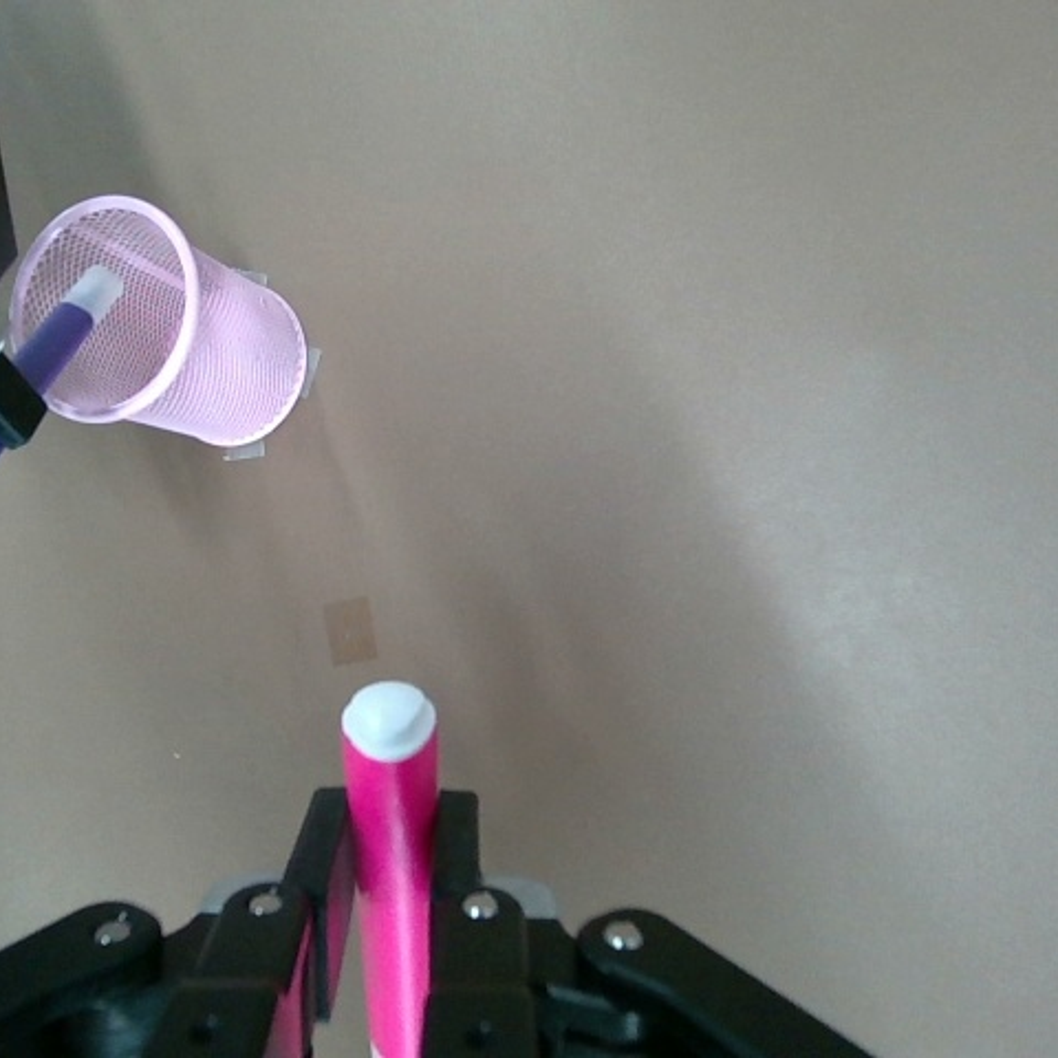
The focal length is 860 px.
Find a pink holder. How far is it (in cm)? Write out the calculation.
Location: (197, 353)
Edges: (93, 422), (211, 257)
Apparent size = sqrt((211 - 93)**2 + (422 - 257)**2) = 203 px
True size ~ 8.0 cm
Distance = focal length * true size / apparent size = 860 * 8.0 / 203 = 33.9 cm
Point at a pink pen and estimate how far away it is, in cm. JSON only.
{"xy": [389, 721], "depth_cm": 13.6}
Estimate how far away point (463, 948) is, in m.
0.109
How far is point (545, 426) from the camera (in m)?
0.377
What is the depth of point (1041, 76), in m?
0.324
